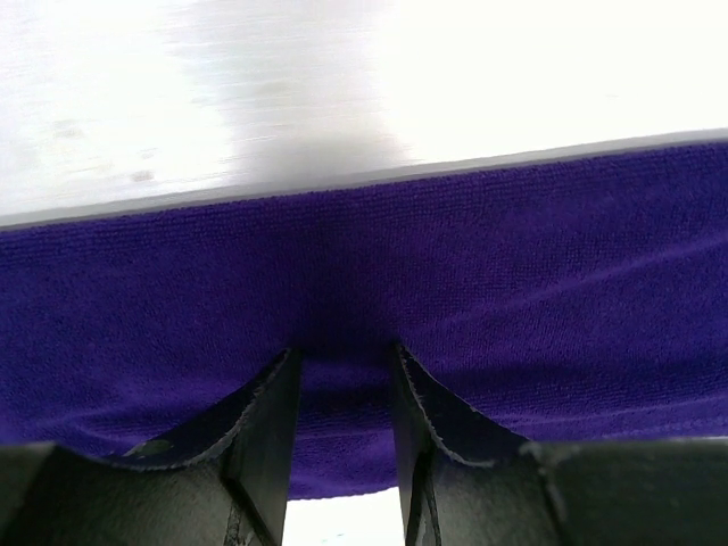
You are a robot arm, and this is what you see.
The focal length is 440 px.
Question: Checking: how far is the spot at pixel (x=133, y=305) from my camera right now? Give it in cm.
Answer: Maybe 13.1 centimeters.

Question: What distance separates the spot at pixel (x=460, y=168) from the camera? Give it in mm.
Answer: Approximately 119 millimeters.

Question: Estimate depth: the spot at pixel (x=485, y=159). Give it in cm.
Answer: Roughly 11.8 centimeters.

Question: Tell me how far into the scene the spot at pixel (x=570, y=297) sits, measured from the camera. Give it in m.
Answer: About 0.147 meters from the camera.

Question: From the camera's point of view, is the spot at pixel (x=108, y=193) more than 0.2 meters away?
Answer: no

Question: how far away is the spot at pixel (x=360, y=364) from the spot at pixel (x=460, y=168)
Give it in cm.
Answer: I get 7.4 centimeters.

